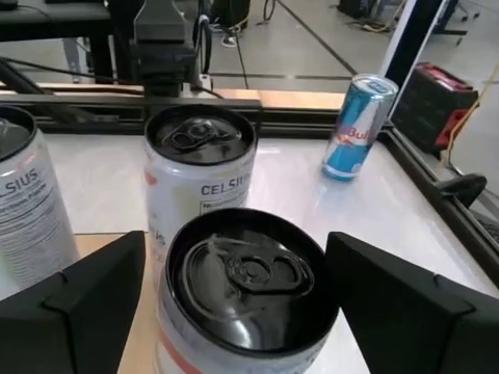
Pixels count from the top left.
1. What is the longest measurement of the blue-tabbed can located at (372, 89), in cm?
approx. 14.2 cm
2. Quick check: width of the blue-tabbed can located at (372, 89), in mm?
approx. 51 mm
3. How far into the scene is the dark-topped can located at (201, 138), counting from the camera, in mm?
approx. 167 mm
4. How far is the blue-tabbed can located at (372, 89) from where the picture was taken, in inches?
approx. 15.7 in
